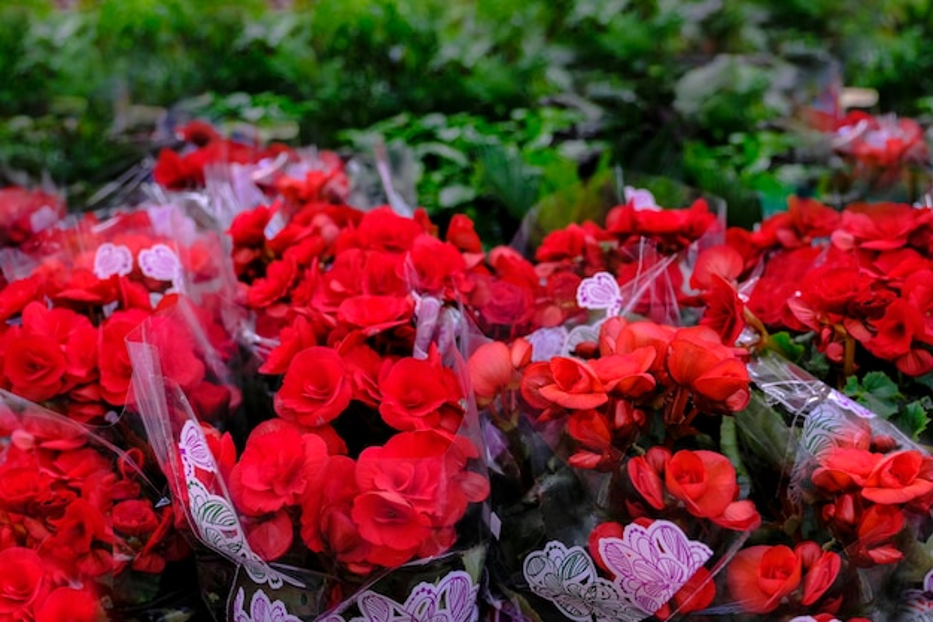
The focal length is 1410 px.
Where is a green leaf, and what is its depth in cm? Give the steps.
Pixel: (875, 393)
Edges: (847, 379), (896, 403)
Apparent size = sqrt((896 - 847)^2 + (403 - 379)^2) = 55 px
Real size: about 3.2 cm
Distance from the camera = focal length * real size / apparent size = 1410 * 3.2 / 55 = 82.0 cm
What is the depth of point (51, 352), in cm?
86.4
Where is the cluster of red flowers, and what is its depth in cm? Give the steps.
Pixel: (352, 385)
Edges: (334, 203), (370, 570)
Apparent size = sqrt((370 - 334)^2 + (570 - 203)^2) = 369 px
Real size: about 20.9 cm
Distance from the camera = focal length * real size / apparent size = 1410 * 20.9 / 369 = 79.9 cm
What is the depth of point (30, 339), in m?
0.867
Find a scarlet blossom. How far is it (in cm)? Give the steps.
Pixel: (421, 476)
Edges: (356, 478), (485, 478)
Apparent size = 485 - 356 = 129 px
Real size: about 6.8 cm
Distance from the camera = focal length * real size / apparent size = 1410 * 6.8 / 129 = 74.3 cm
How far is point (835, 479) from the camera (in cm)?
73.9
